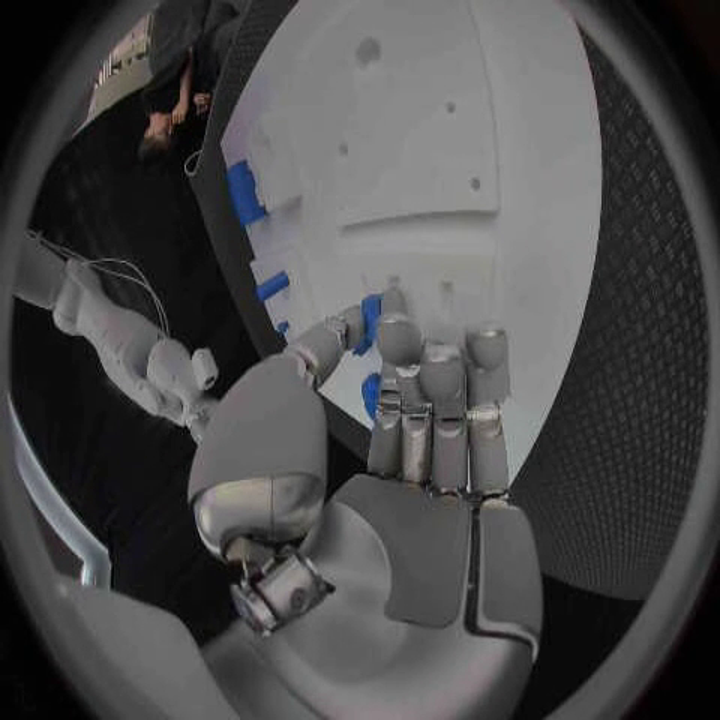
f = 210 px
> What's the distance from my viewpoint to the spot at (x=407, y=138)? I need it in millimeters. Roughly is fine. Return JSON.
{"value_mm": 80}
> Which is the far one, the spot at (x=189, y=306) or the spot at (x=458, y=230)? Return JSON.
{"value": "spot at (x=189, y=306)"}
> Depth to the spot at (x=194, y=212), please. I need it in millimeters. Roughly is fine. Return JSON.
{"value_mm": 406}
> distance camera the spot at (x=339, y=230)
I need it in millimeters. Roughly is fine. Return JSON.
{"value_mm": 151}
> Depth of the spot at (x=432, y=269) from the viewer? I need it in millimeters. Roughly is fine. Return JSON.
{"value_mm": 110}
